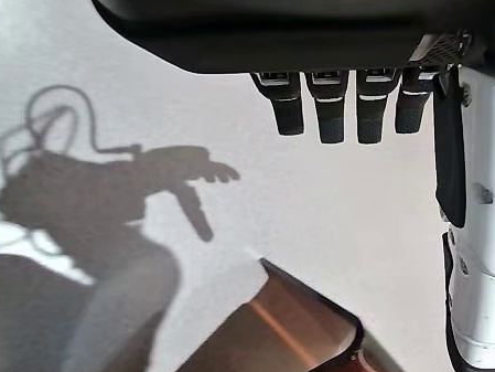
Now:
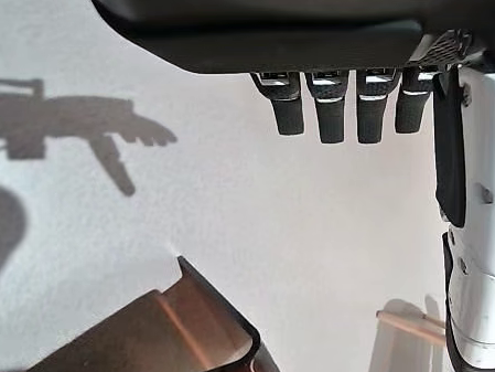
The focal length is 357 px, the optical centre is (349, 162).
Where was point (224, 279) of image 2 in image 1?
[310, 274]
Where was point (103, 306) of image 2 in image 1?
[199, 320]
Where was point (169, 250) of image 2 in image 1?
[250, 253]
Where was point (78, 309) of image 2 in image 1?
[177, 327]
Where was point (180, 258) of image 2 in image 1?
[262, 260]
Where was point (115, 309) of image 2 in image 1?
[211, 321]
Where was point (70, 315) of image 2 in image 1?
[170, 334]
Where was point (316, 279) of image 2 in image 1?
[405, 259]
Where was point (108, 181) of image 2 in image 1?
[175, 196]
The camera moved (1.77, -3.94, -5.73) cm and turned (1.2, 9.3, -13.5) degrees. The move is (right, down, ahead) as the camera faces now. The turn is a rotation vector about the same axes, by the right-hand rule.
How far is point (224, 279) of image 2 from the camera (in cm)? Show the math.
In image 1: (310, 274)
Lens distortion: small
Without the rotation = (310, 274) rotated by (-1.2, -9.3, 13.5) degrees = (222, 267)
Disparity in y = 267 - 279 = -12 px
Pixels from centre = 267 - 162 = 105 px
Depth = (focal length * move down - pixels from centre * move ahead) / disparity = (357 * (-3.94) - 105 * (-5.73)) / (-12) = (-1406.58 - (-601.65)) / (-12) = -804.93 / (-12) = 67.1 cm
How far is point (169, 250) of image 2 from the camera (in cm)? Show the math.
In image 1: (250, 253)
Lens distortion: small
Without the rotation = (250, 253) rotated by (-1.2, -9.3, 13.5) degrees = (162, 233)
Disparity in y = 233 - 250 = -17 px
Pixels from centre = 233 - 162 = 71 px
Depth = (focal length * move down - pixels from centre * move ahead) / disparity = (357 * (-3.94) - 71 * (-5.73)) / (-17) = (-1406.58 - (-406.83)) / (-17) = -999.75 / (-17) = 58.8 cm
